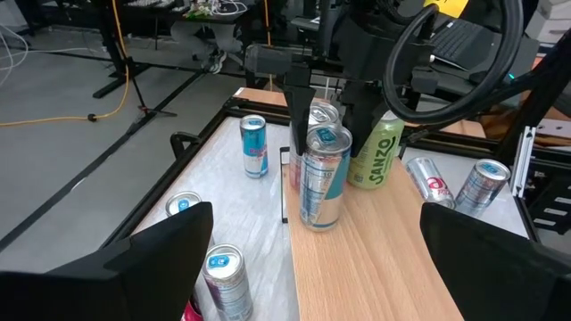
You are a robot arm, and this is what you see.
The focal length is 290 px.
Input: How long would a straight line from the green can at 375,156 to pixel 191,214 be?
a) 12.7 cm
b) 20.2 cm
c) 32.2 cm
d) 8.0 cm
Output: c) 32.2 cm
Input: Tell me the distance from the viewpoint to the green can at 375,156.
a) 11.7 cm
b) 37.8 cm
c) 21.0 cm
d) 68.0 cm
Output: b) 37.8 cm
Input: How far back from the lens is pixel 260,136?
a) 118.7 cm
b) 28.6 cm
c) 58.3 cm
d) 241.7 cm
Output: c) 58.3 cm
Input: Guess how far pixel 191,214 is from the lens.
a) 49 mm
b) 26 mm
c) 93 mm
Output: c) 93 mm
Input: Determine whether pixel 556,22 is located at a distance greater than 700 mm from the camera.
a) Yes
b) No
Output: a) Yes
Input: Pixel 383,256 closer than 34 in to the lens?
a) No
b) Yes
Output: b) Yes
